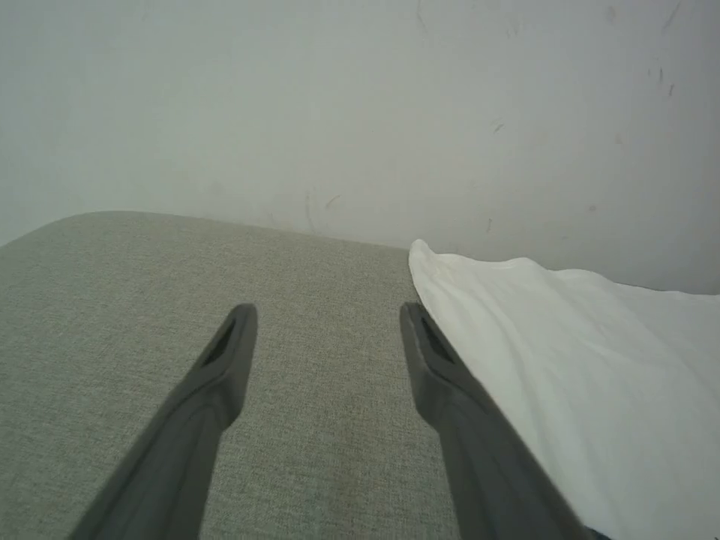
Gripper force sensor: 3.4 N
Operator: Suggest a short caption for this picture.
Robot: Open gripper over upholstered surface
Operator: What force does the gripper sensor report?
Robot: The gripper force sensor reports 3.4 N.
Operator: Checking: how far is the point at (97, 247) from my camera right now? No need to be exact.
Robot: Around 14in
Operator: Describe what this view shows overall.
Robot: A white cloth lies over the right side of a grey-green fabric surface, with a pale, scuffed wall behind it. Two dark gripper fingers reach into the view from the bottom. Nothing is held between them.
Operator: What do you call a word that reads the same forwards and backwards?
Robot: A palindrome
Operator: Assess if the point at (696, 333) is at a larger distance from the camera than the point at (420, 502). True or false?
Robot: True
Operator: How far into the scene is the wall at pixel (315, 113), counting from the camera? No need to be exact.
Robot: Around 19in
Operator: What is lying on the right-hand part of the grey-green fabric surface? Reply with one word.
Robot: Cloth
Operator: From the camera, how far is the point at (70, 402)? No need to be exact.
Robot: Around 8in
